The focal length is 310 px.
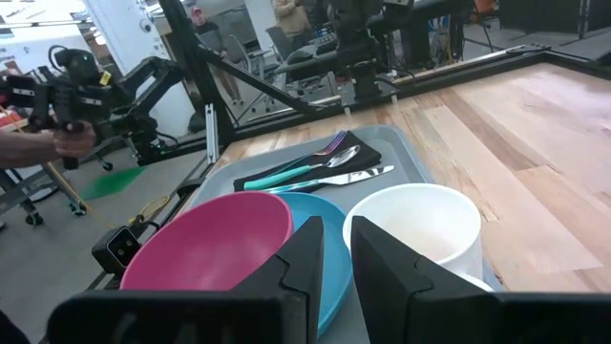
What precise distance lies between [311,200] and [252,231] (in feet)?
0.29

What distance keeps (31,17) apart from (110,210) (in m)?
2.52

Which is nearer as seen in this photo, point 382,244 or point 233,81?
point 382,244

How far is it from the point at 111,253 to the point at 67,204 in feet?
11.56

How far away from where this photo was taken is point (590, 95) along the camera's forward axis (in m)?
0.47

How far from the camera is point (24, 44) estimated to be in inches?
134.16

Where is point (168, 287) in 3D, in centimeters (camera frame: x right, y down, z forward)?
(-12.6, 10.4, 28.1)

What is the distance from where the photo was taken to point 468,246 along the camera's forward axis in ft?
0.56

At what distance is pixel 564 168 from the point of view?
348mm

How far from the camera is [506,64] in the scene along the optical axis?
0.67 metres

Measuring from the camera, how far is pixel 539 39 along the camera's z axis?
11.621 ft

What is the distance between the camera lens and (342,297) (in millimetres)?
250

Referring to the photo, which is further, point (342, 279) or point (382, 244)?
point (342, 279)

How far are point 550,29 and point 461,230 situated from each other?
4.69 metres

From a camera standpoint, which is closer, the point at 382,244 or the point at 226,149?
the point at 382,244

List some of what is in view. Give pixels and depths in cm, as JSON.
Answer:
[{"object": "cup", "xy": [419, 225], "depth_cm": 24.1}]

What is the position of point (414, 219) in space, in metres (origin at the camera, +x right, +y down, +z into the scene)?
(0.085, 0.036, 0.241)

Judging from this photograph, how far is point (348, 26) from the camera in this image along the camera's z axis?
626 millimetres
